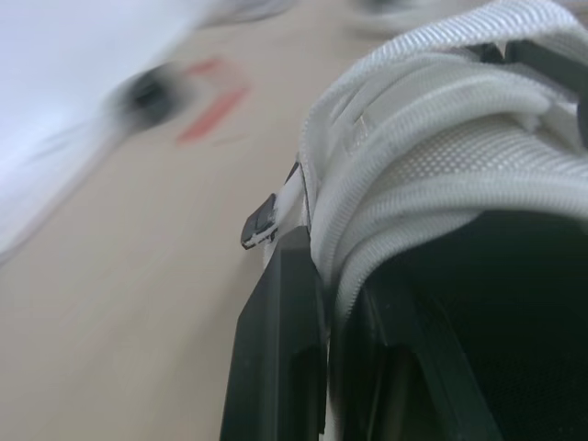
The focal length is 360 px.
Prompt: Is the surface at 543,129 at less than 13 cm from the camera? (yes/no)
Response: yes

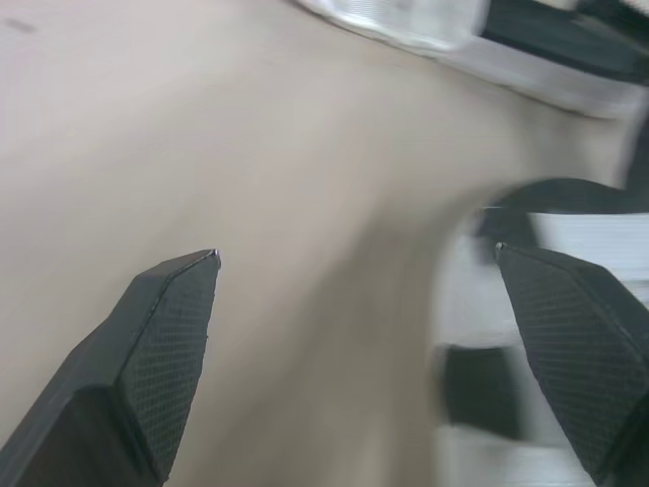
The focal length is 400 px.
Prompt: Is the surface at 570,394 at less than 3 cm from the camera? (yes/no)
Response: no

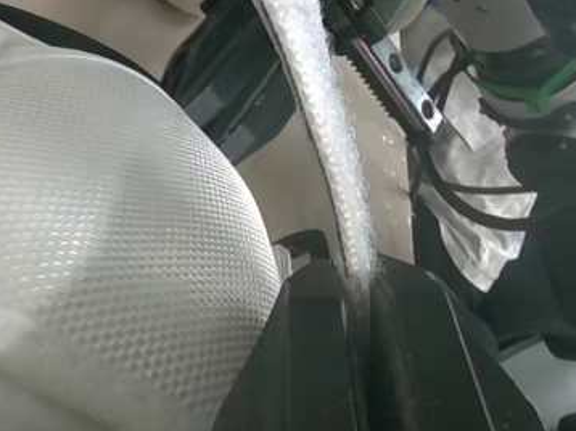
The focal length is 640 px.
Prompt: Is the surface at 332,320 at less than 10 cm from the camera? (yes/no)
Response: yes

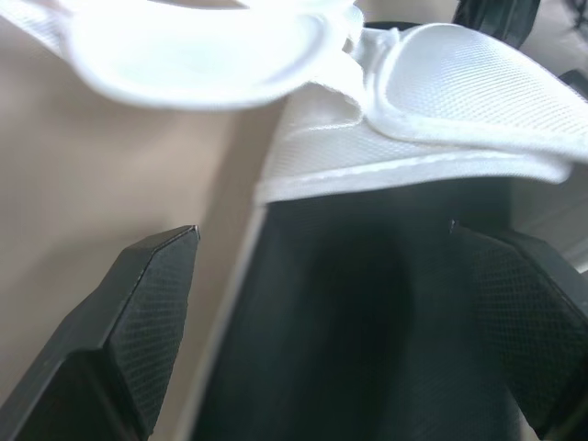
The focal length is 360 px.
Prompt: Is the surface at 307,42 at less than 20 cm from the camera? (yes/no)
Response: yes

